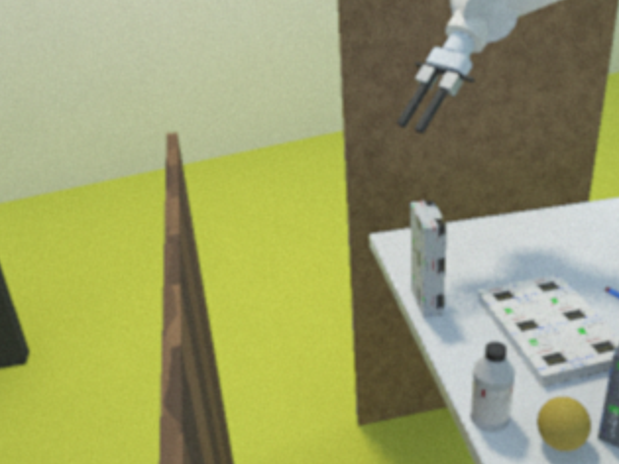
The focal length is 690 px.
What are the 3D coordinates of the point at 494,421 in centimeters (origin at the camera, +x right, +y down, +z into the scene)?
(26.0, 26.5, 94.1)

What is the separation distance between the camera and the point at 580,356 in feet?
3.39

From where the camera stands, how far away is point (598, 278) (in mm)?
1249

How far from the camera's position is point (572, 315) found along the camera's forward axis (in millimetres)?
1121

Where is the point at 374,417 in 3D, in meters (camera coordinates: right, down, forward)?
(0.191, 0.527, 1.953)

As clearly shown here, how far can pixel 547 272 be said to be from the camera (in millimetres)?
1279

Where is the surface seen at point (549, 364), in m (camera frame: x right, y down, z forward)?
(0.370, 0.204, 1.024)

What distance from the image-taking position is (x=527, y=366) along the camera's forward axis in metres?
1.06

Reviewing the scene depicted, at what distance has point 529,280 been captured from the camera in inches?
48.03

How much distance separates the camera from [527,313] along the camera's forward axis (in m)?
1.14

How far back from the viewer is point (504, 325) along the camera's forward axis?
1.12 meters

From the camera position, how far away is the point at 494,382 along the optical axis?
35.74 inches
